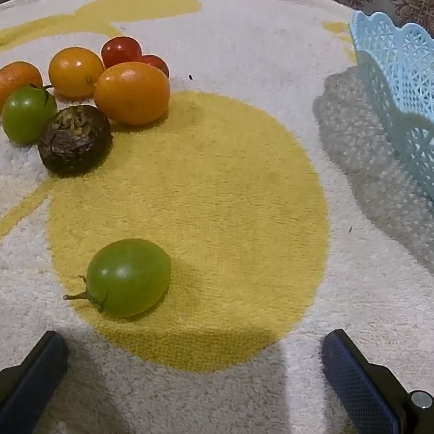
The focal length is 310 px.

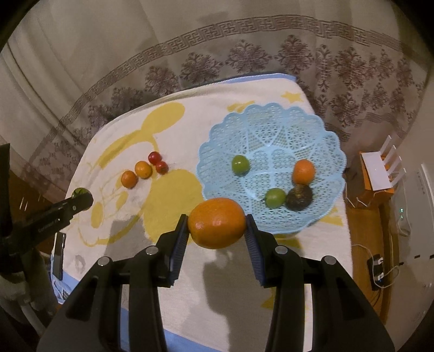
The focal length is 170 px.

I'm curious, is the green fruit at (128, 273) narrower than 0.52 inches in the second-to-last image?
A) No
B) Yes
A
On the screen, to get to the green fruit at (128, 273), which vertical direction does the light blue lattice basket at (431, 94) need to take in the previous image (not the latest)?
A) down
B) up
A
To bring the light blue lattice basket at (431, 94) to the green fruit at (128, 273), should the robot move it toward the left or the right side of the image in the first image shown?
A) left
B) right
A
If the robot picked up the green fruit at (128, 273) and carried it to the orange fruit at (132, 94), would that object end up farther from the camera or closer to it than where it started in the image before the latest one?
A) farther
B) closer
A
